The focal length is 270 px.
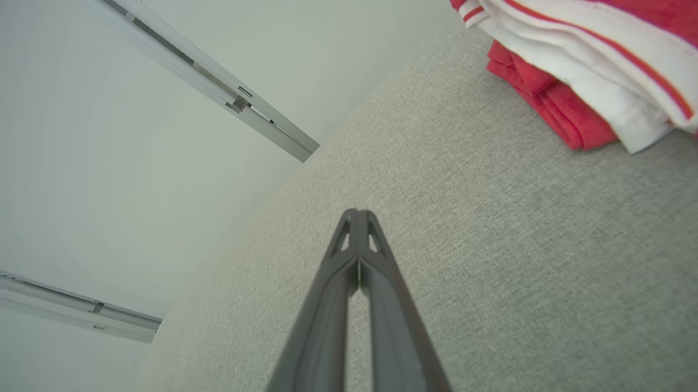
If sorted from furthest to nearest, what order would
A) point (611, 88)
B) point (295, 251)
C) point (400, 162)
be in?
point (295, 251)
point (400, 162)
point (611, 88)

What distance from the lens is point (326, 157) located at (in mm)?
378

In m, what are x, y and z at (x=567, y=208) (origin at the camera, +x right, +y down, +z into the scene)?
(0.109, 0.007, 0.132)

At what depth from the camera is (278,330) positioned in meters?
0.248

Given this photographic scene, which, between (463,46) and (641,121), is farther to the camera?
(463,46)

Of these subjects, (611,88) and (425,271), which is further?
(425,271)

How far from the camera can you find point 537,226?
0.450 ft

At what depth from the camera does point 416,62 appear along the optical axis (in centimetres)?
33.3

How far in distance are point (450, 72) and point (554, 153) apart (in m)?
0.147

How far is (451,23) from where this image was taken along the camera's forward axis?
0.319 meters

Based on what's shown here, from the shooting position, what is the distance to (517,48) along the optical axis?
0.511ft

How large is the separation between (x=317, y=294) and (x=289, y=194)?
0.355m

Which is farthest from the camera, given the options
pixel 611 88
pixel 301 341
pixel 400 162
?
pixel 400 162

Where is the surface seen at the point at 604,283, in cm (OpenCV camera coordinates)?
(10.7, 3.7, 10.9)

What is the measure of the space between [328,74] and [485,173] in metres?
0.556

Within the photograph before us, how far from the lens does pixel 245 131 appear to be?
678 millimetres

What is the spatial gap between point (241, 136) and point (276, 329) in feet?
1.801

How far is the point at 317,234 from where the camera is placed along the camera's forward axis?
280mm

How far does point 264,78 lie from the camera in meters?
0.623

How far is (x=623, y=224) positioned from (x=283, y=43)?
63.2 centimetres

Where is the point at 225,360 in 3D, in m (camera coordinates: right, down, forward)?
(-0.138, 0.186, 0.297)

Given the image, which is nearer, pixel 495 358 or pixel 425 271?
pixel 495 358

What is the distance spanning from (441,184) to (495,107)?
6.9 cm
